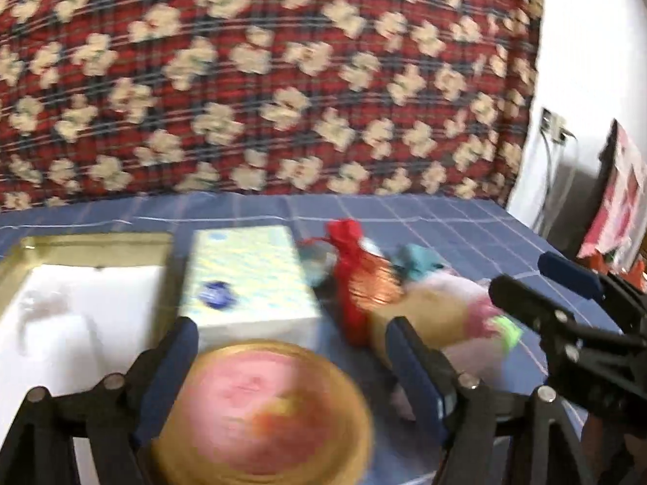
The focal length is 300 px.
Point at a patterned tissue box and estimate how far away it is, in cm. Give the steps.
Position in the image: (246, 288)
Opposite edges: (183, 289), (309, 287)
Span in pixels = √((309 - 183)² + (289 - 287)²) = 126 px
True span ≈ 9.2 cm
Distance from the camera = focal length × true span / span in pixels = 300 × 9.2 / 126 = 21.9 cm
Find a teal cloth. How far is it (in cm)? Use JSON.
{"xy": [413, 262], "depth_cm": 24.8}
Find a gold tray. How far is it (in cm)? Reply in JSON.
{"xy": [92, 249], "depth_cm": 26.4}
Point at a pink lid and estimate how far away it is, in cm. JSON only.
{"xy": [256, 407], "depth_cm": 13.0}
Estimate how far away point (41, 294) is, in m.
0.223
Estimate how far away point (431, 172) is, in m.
0.566
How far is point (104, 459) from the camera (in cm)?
4.3
